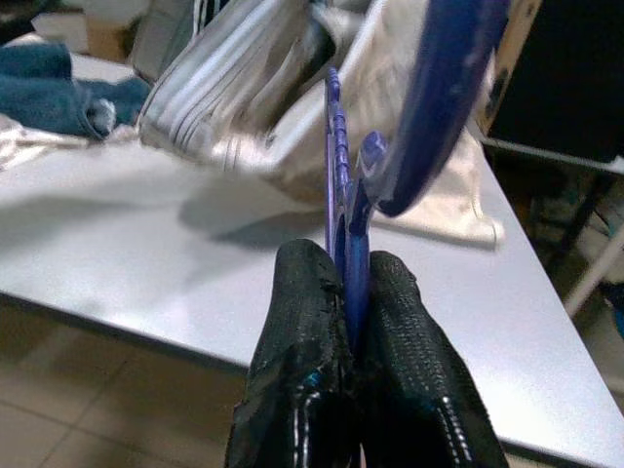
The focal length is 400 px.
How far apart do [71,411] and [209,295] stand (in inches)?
32.68

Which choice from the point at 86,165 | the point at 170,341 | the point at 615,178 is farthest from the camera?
the point at 615,178

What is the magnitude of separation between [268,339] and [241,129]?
259mm

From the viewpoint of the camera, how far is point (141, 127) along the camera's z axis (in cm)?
28.6

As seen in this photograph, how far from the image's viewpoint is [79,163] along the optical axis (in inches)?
18.76

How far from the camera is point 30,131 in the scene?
1.682 ft

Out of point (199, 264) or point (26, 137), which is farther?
point (26, 137)

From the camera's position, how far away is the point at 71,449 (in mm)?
839

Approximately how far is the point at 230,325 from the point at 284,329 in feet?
0.801

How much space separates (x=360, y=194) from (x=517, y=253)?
445 mm

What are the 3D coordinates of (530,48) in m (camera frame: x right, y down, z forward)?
(0.447, -0.370, 0.793)

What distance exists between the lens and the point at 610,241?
35.90 inches

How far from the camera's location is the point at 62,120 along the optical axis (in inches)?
20.74

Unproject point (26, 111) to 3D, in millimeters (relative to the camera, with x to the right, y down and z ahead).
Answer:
(-374, -157, 519)

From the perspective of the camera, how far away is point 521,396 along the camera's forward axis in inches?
10.93

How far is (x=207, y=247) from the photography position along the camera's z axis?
37.1cm

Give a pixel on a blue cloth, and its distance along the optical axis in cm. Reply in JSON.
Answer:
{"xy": [68, 88], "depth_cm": 54.0}

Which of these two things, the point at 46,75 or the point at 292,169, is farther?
the point at 46,75
